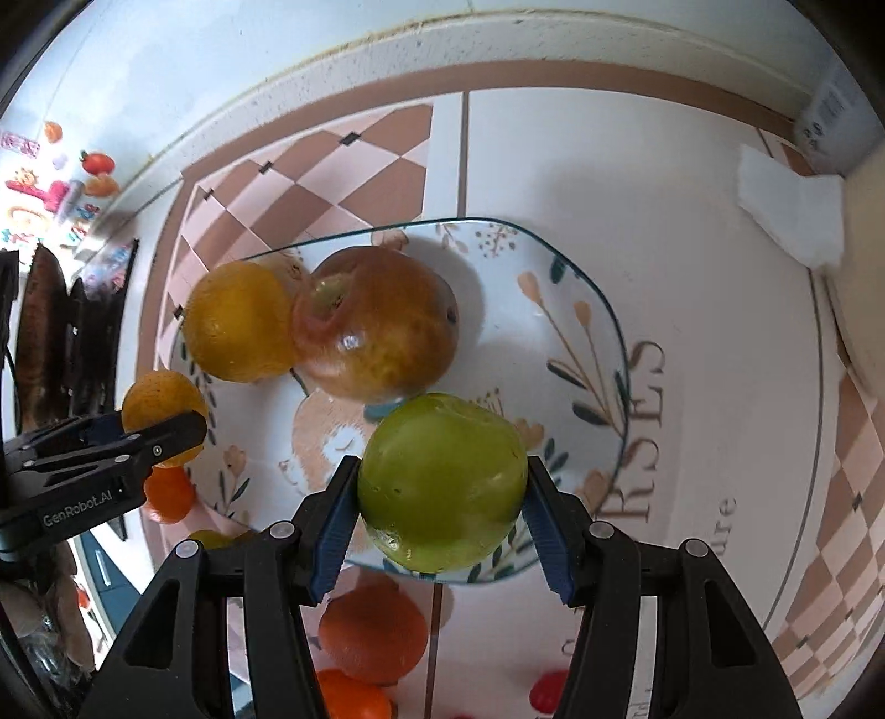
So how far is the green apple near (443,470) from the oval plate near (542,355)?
Roughly 7.4cm.
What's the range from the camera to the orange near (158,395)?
Roughly 13.8cm.
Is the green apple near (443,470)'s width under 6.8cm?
Yep.
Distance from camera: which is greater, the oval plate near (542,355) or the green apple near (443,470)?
The oval plate.
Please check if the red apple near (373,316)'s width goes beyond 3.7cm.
Yep.
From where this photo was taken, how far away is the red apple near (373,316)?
Roughly 10.6cm.
